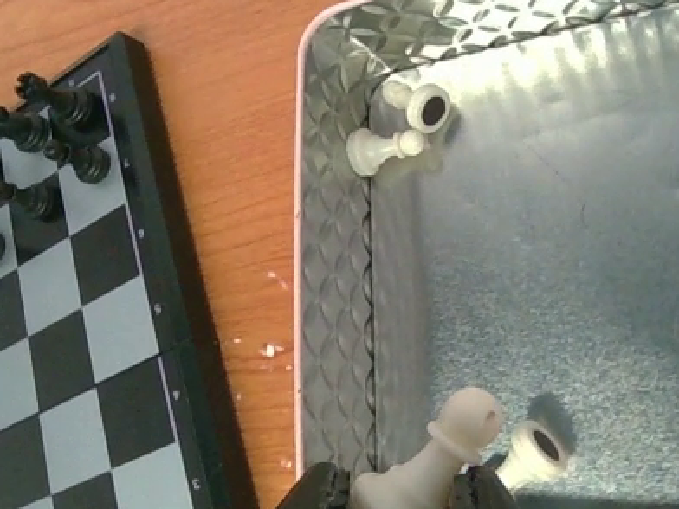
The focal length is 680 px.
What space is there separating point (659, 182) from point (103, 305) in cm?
20.4

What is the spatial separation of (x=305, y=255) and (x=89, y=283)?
12.2 centimetres

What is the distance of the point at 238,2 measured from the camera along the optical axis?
285 millimetres

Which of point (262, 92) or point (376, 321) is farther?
point (262, 92)

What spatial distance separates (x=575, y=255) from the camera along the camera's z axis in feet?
0.64

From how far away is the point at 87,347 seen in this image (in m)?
0.27

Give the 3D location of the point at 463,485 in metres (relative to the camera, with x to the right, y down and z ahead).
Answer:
(0.016, 0.029, 0.083)

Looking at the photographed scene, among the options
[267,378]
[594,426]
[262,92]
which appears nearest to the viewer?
[594,426]

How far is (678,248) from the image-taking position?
182 millimetres

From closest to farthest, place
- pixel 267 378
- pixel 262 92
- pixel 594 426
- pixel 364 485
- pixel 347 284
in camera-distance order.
pixel 364 485 < pixel 594 426 < pixel 347 284 < pixel 267 378 < pixel 262 92

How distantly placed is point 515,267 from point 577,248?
0.064ft

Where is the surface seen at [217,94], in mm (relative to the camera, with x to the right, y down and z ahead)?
(-49, -65, 282)

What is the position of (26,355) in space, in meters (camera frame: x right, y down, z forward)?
(-0.127, 0.041, 0.285)

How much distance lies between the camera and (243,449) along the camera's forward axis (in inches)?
9.58

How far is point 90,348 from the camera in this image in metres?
0.27

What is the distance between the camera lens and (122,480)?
0.25 m

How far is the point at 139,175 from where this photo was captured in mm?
273

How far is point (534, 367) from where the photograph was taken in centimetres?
19.6

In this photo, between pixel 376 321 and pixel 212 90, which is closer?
pixel 376 321

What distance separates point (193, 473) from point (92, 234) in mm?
106

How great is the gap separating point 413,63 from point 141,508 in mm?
181

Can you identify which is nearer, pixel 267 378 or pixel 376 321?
pixel 376 321

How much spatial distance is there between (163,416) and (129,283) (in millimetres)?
54
